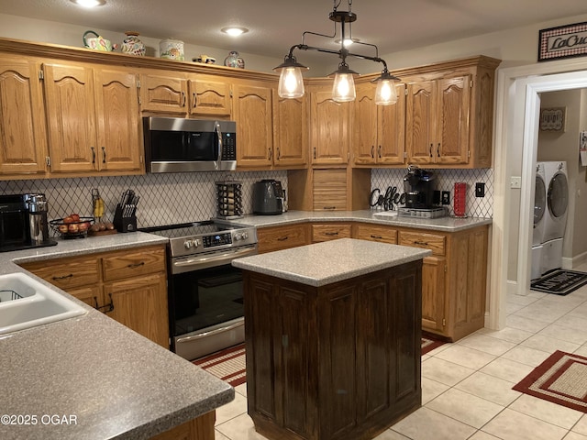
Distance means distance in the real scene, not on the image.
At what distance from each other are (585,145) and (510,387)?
439 cm

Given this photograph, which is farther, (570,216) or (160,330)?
(570,216)

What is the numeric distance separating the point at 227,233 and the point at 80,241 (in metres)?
1.06

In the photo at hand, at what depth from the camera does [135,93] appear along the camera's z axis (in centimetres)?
352

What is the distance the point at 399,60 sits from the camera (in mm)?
4527

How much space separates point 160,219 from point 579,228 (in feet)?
17.7

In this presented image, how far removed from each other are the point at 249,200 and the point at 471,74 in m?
2.26

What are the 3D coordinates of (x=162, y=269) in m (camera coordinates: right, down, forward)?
(-0.93, 0.36, 3.42)

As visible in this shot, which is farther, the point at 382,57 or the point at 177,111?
the point at 382,57

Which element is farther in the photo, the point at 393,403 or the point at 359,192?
the point at 359,192

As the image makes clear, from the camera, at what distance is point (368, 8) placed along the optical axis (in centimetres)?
316

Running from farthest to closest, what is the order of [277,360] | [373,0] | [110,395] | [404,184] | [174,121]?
[404,184], [174,121], [373,0], [277,360], [110,395]

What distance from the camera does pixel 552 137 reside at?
6121mm

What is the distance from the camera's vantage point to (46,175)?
3.21m

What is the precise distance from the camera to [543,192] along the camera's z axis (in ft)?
18.2

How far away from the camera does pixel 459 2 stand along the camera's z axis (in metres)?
3.06

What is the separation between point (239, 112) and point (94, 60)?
1236 mm

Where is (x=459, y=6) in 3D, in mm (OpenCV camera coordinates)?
(1095, -1411, 3162)

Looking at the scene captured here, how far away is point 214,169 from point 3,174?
150 centimetres

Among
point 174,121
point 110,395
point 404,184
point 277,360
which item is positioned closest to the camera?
point 110,395

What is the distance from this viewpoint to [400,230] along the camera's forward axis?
3.97 meters

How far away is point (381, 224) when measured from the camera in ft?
13.5

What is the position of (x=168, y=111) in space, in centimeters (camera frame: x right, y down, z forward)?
(-97, -84, 369)
